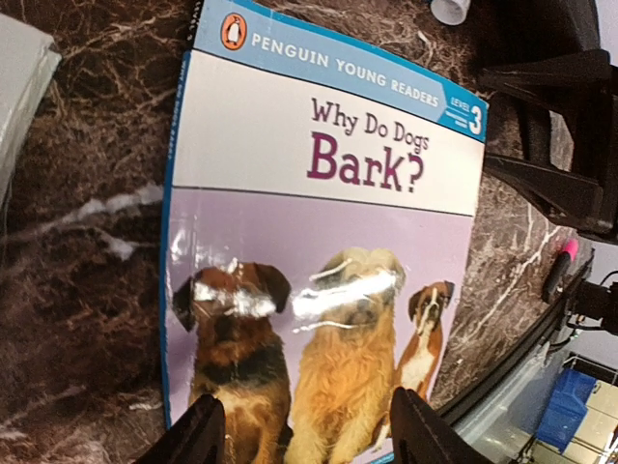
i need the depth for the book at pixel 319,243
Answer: 4.7 in
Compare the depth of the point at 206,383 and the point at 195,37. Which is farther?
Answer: the point at 206,383
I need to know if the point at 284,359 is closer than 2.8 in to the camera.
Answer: nope
